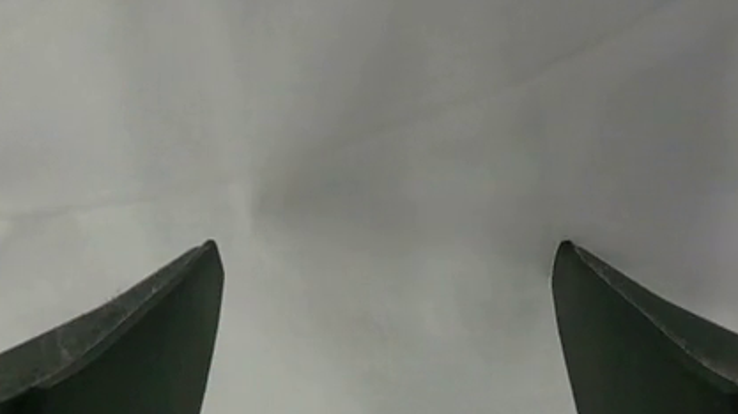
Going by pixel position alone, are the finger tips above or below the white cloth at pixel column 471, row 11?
below
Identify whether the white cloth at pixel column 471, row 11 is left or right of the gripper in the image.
right
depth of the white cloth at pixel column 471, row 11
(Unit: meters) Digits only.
0.139
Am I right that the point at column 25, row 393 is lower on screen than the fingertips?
yes
